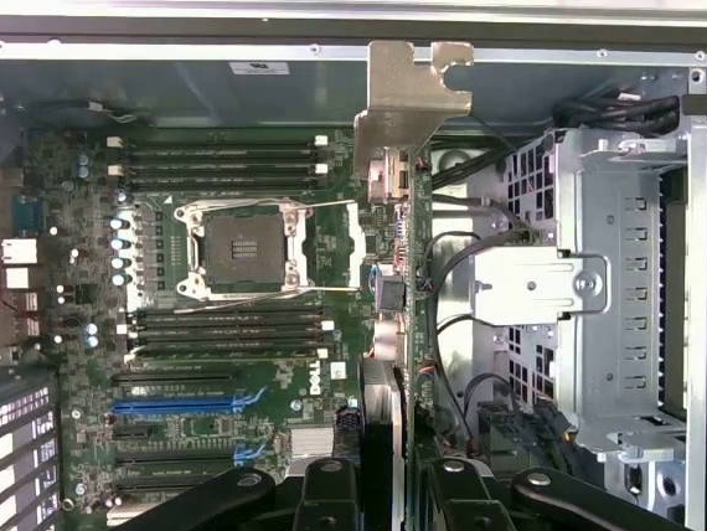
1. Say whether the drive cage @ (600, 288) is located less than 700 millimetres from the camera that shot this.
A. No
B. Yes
B.
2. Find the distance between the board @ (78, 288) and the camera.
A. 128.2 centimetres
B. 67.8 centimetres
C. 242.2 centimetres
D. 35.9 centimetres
D.
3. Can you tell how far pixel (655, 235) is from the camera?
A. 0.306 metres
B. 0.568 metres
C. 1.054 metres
A.
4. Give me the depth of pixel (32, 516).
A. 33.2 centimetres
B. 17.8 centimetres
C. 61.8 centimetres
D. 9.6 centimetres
A.
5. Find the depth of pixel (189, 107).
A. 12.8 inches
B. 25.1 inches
A.
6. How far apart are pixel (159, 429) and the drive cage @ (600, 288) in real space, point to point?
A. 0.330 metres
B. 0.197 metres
A.
